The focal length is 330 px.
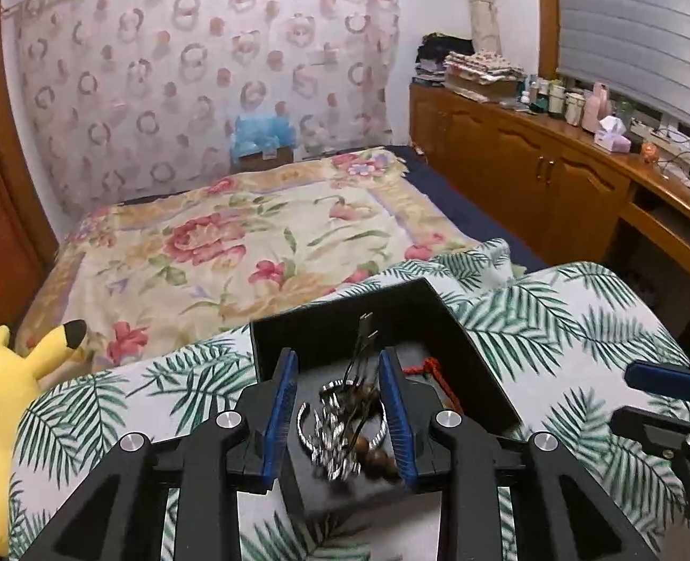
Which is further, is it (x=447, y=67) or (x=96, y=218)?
(x=447, y=67)

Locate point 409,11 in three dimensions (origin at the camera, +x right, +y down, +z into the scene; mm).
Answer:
(414, -1677, 1508)

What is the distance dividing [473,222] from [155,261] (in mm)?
955

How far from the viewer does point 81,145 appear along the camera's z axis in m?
1.330

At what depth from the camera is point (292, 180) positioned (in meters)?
1.174

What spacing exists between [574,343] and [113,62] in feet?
6.962

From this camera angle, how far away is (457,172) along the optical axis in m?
1.726

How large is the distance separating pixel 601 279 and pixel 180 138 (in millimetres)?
1970

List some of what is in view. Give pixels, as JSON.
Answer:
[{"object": "thin chain", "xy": [339, 439]}]

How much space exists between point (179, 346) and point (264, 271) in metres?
0.286

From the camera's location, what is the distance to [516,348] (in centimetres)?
24.6

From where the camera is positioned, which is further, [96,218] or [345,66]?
[345,66]

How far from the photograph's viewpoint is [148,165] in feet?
5.254

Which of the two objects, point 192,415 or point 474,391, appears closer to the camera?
point 474,391

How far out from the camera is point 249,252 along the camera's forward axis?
85.0 cm

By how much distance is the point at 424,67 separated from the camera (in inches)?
67.64

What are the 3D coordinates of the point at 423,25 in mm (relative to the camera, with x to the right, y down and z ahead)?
(513, -1632, 1589)

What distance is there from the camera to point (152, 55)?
1228mm
